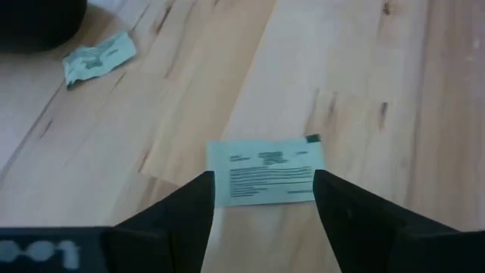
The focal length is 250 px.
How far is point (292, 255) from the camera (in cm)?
11.1
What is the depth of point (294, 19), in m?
0.17
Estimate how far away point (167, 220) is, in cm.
6.3
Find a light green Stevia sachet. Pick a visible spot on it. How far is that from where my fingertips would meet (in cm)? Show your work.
Where the fingertips would meet: pixel (266, 181), depth ≈ 11.0 cm
Light green Stevia sachet: pixel (265, 172), depth ≈ 12.7 cm
Ahead = object depth - fingertip depth = 12.7 - 11.0 = 1.7 cm
Right of the fingertips ≈ 0.1 cm
Down from the fingertips ≈ -0.2 cm
Distance = √(ahead² + right² + down²) = √(1.7² + 0.1² + (-0.2)²) = 1.7 cm
